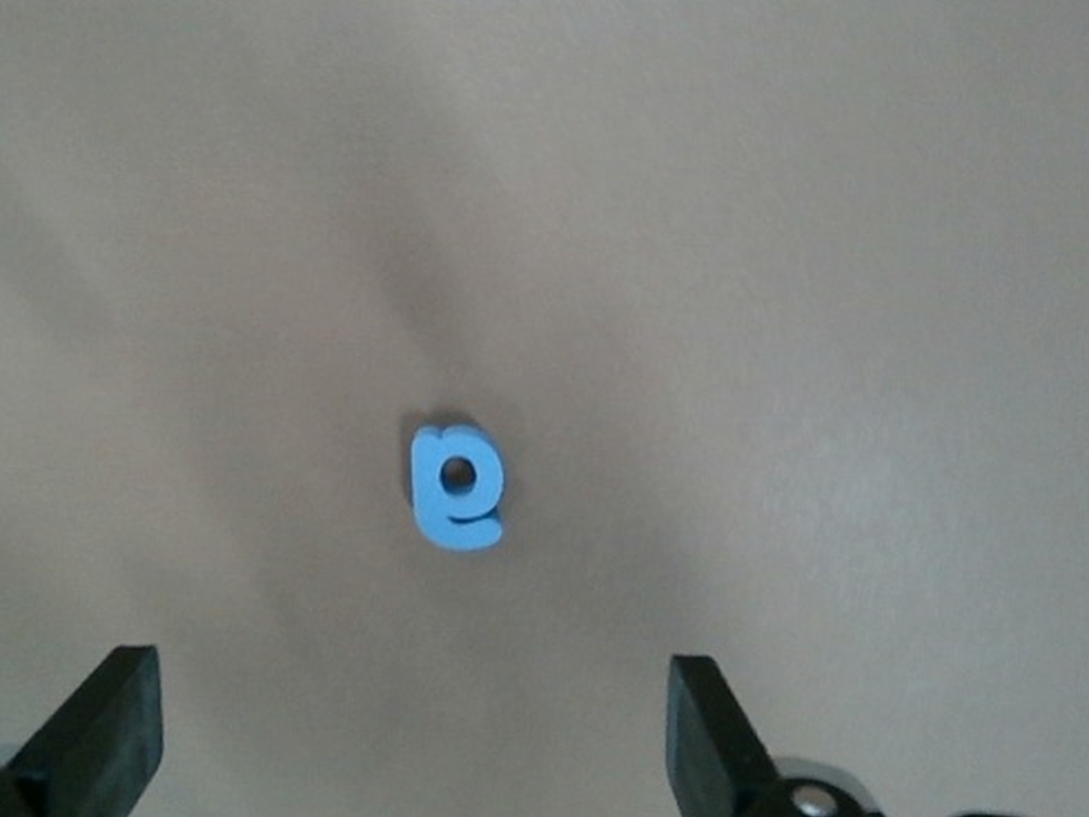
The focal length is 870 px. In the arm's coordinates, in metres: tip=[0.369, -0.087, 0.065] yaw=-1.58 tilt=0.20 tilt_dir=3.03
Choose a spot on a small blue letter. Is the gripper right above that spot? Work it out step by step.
Small blue letter: pixel (455, 513)
Going straight down, the gripper lands at: (435, 532)
Gap right in the image ≈ 0.006 m
Gap up in the image ≈ 0.006 m
Image right, in the arm's axes = (cos(yaw), sin(yaw)) = (cos(-1.58), sin(-1.58)) = (-0.009, -1.000)
Image up, in the arm's axes = (-sin(yaw), cos(yaw)) = (1.000, -0.009)
Move = gap right · image right + gap up · image up = 0.006 · (-0.009, -1.000) + 0.006 · (1.000, -0.009) = (0.006, -0.006) m
Target = tip + move = (0.369, -0.087) + (0.006, -0.006) = (0.375, -0.093) m
Length of the move = √(0.006² + (-0.006)²) = 0.008 m
Lined up (within 0.02 m)? 0.008 < 0.02, so yes
